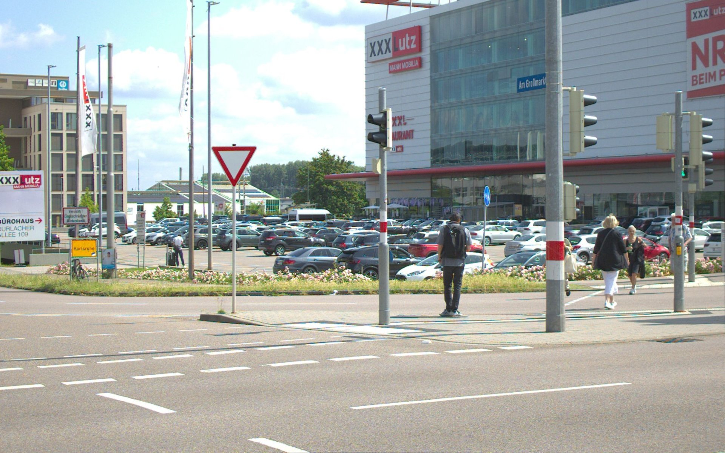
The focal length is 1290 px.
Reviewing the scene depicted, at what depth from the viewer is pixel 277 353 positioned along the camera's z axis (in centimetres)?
1495

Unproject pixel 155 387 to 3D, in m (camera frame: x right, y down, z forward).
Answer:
(-1.95, 1.56, 12.29)

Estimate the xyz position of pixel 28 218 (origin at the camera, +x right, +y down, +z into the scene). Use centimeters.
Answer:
(-2008, -22, 7825)

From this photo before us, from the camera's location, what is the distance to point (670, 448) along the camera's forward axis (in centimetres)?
810

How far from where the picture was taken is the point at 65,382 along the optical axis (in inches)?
510

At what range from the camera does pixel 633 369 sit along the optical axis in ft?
41.0

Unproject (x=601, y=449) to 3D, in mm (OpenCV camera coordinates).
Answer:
(1525, 1432, 8180)

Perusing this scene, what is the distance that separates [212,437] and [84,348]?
820 centimetres

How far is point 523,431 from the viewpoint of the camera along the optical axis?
895 centimetres

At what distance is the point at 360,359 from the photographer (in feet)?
45.6

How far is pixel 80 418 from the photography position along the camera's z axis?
10.2m

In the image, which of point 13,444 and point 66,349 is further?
point 66,349

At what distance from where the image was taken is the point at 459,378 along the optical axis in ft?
40.0

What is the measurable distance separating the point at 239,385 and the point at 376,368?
5.56ft

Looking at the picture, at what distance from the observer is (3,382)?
13.1m

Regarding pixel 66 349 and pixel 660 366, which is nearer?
pixel 660 366

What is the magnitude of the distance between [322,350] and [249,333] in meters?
3.77

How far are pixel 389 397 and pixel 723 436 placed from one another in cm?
316

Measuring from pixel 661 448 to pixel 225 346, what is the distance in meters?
9.11

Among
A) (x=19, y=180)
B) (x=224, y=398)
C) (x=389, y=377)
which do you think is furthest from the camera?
(x=19, y=180)

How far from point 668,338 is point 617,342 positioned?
696 mm

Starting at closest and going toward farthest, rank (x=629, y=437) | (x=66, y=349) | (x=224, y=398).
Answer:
(x=629, y=437) < (x=224, y=398) < (x=66, y=349)

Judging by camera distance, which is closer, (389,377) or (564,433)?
(564,433)
